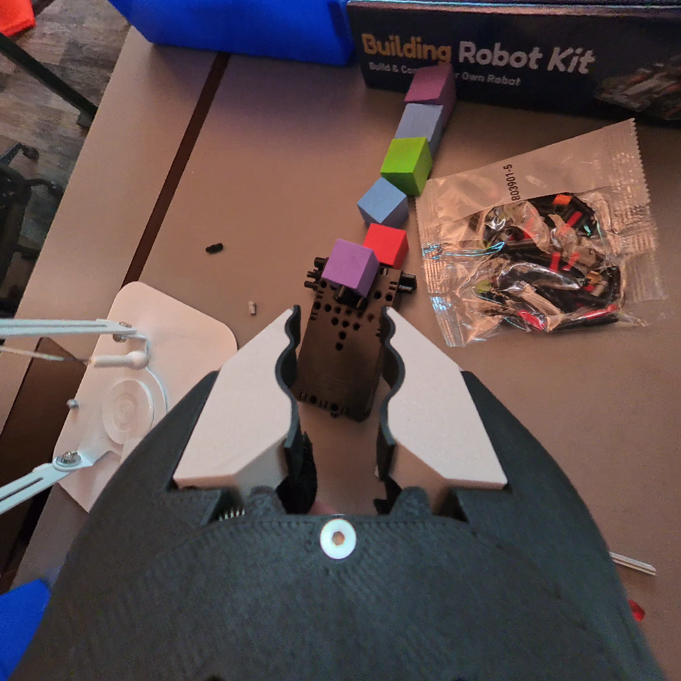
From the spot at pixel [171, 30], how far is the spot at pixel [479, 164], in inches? 13.4 inches
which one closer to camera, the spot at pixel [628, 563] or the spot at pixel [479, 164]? the spot at pixel [628, 563]
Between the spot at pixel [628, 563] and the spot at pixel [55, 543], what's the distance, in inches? 18.9 inches
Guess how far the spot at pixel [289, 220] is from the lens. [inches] 9.7 inches
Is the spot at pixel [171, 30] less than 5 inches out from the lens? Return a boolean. false
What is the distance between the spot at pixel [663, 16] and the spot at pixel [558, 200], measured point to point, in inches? 3.0 inches
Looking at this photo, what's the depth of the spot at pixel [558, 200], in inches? 7.0 inches
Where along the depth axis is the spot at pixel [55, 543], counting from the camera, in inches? 11.7 inches
